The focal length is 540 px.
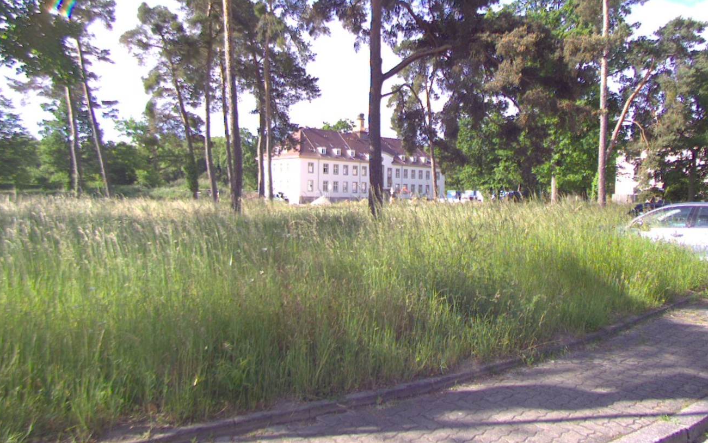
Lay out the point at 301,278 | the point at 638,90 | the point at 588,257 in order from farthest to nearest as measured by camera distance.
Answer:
the point at 638,90, the point at 588,257, the point at 301,278

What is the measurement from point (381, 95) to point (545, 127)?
496cm

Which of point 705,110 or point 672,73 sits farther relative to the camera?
point 705,110

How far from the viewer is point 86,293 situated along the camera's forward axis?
444 cm

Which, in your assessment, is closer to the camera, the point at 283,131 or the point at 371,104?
the point at 371,104

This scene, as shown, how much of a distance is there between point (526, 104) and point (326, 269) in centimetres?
864

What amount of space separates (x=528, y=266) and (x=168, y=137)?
5651 centimetres

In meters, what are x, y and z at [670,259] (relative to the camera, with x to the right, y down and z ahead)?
(5.02, 0.58, 8.43)

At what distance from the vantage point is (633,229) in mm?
8121

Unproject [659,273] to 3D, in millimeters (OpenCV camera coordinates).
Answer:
(4407, 718, 7688)

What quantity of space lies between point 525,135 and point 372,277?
35.5 feet

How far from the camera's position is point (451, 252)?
5650mm

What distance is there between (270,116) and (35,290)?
46184mm

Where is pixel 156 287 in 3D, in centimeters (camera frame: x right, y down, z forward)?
(-167, 54, 464)

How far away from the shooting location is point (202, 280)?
4.51m

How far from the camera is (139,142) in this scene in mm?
52310

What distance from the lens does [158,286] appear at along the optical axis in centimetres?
472

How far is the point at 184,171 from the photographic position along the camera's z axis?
52.3m

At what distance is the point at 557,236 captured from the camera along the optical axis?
7.51 meters

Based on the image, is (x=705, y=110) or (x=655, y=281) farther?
(x=705, y=110)

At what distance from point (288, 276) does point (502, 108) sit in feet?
42.8

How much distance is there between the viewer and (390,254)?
17.3 ft

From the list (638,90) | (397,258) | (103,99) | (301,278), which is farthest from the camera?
(638,90)
